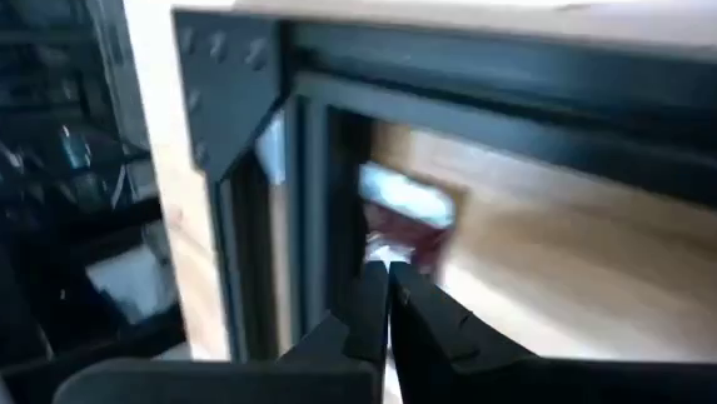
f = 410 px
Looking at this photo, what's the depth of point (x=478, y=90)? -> 8 cm from the camera.
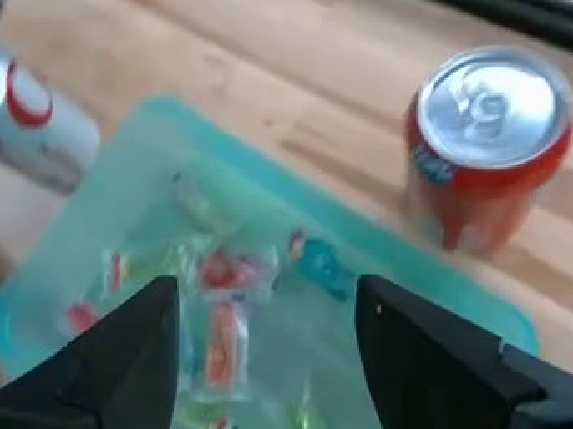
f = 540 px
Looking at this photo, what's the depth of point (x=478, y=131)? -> 22 cm from the camera.
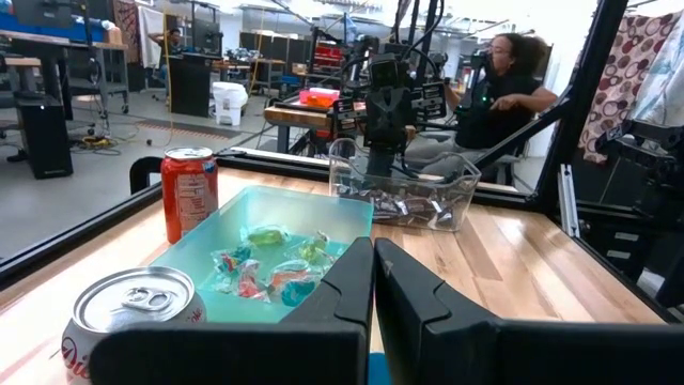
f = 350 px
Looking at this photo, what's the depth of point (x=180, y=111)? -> 539 cm from the camera.
